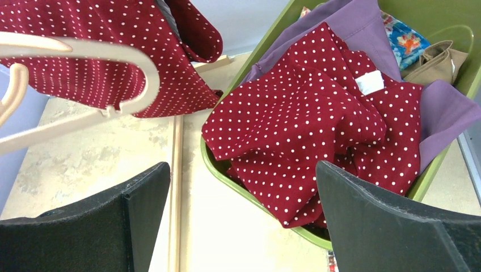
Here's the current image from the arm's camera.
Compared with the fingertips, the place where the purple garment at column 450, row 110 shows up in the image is higher.
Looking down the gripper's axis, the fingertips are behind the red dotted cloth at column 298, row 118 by 3.9 inches.
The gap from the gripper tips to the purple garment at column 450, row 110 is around 10.2 inches.
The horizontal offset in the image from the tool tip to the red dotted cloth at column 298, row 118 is 2.3 inches right.
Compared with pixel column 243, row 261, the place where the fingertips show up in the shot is higher.
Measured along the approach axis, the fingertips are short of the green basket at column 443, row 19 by 10.6 inches.
